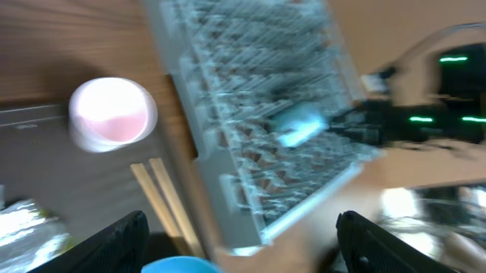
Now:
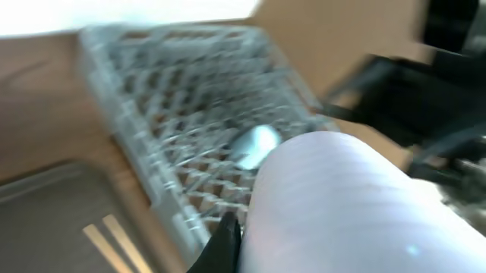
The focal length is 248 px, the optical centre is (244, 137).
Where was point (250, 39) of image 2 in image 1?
[310, 10]
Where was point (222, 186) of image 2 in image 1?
[259, 155]
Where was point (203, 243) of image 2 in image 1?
[251, 209]
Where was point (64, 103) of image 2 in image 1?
[126, 29]
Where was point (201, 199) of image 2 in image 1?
[241, 163]
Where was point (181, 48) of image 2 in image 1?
[246, 1]
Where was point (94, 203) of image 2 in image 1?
[144, 142]
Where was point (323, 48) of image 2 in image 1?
[378, 41]
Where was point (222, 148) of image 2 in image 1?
[267, 117]
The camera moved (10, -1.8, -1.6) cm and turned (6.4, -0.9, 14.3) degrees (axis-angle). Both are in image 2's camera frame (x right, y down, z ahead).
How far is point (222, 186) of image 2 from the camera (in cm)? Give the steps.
Match in image 1: (259, 155)
Lens distortion: small
Corrected for the turn = (259, 155) rotated by (-6.4, 0.9, -14.3) degrees = (271, 178)
Shift in x = 271 − 222 = 49 px
Pixels from centre = 271 − 244 = 27 px
Depth = (focal length × move right − pixels from centre × move ahead) ÷ shift = (248 × 10 − 27 × (-1.6)) ÷ 49 = (2480 − (-43.2)) ÷ 49 = 2523.2 ÷ 49 = 51.5 cm
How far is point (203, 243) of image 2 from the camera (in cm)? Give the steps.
Match in image 1: (251, 209)
Lens distortion: small
Corrected for the turn = (251, 209) rotated by (-6.4, 0.9, -14.3) degrees = (277, 235)
Shift in x = 277 − 203 = 74 px
Pixels from centre = 277 − 244 = 33 px
Depth = (focal length × move right − pixels from centre × move ahead) ÷ shift = (248 × 10 − 33 × (-1.6)) ÷ 74 = (2480 − (-52.8)) ÷ 74 = 2532.8 ÷ 74 = 34.2 cm
